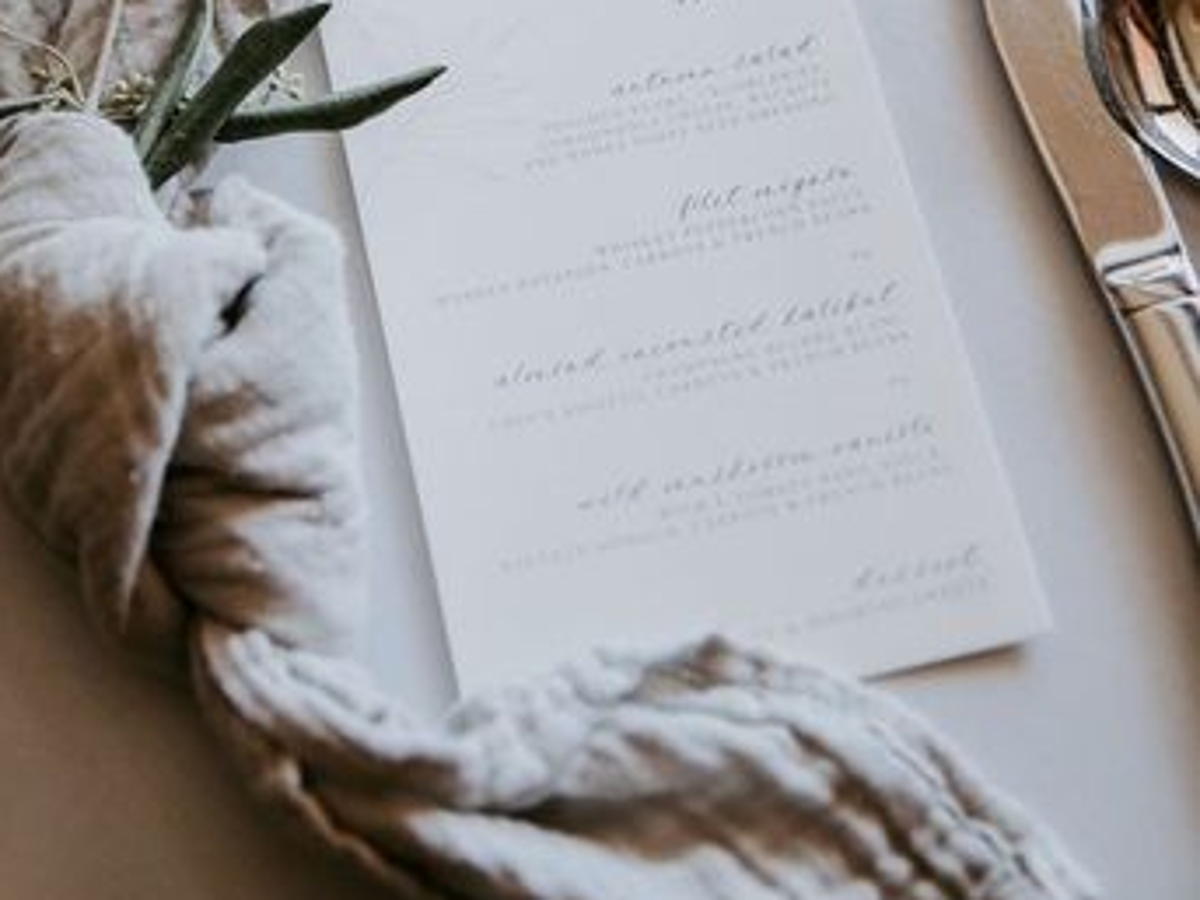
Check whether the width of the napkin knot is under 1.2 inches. No
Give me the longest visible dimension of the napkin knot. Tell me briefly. 4.1 inches or so.
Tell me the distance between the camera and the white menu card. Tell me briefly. Its depth is about 24.3 inches.
